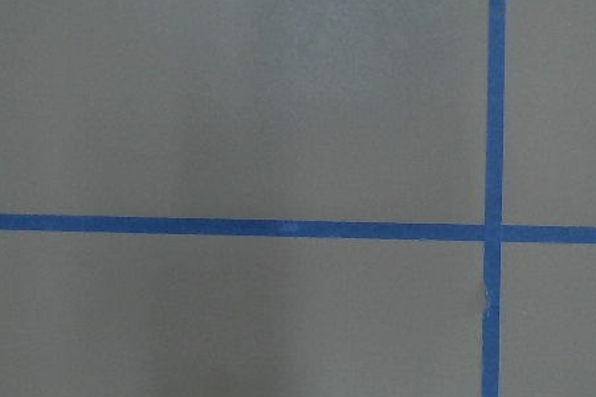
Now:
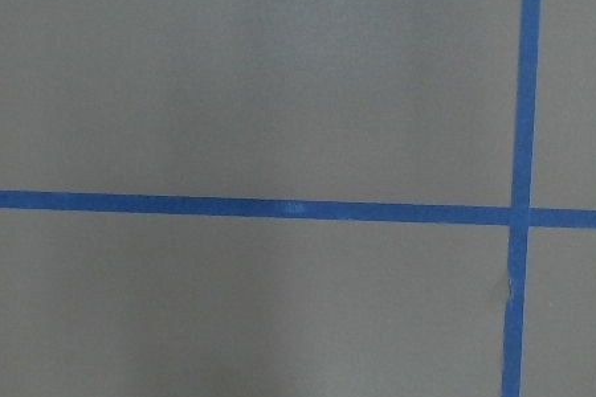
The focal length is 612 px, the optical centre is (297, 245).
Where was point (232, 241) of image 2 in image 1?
[233, 258]
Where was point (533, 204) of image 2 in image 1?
[504, 221]
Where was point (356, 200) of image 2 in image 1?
[345, 220]
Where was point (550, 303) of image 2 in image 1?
[523, 312]
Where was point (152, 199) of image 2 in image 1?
[161, 221]
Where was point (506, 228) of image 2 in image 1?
[481, 243]
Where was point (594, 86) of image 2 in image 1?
[555, 116]
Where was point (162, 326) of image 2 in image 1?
[169, 337]
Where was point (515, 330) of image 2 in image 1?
[493, 336]
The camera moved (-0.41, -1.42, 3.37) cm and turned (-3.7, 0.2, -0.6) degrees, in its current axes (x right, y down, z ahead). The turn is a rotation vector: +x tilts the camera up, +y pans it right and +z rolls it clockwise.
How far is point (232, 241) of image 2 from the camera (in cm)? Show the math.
Same point in image 1: (233, 258)
Lens distortion: small
Without the rotation = (233, 258) rotated by (3.7, -0.2, 0.6) degrees = (231, 218)
Disparity in y = 218 - 241 = -23 px
Pixels from centre = 218 - 245 = -27 px
Depth = (focal length × move down - pixels from centre × move ahead) / disparity = (612 × (-1.42) - (-27) × 3.37) / (-23) = (-869.04 - (-90.99)) / (-23) = -778.05 / (-23) = 33.8 cm
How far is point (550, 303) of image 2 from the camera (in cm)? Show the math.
Same point in image 1: (523, 312)
Lens distortion: small
Without the rotation = (523, 312) rotated by (3.7, -0.2, 0.6) degrees = (519, 275)
Disparity in x = 519 - 550 = -31 px
Pixels from centre = 519 - 297 = 222 px
Depth = (focal length × move right - pixels from centre × move ahead) / disparity = (612 × (-0.41) - 222 × 3.37) / (-31) = (-250.92 - 748.14) / (-31) = -999.06 / (-31) = 32.2 cm
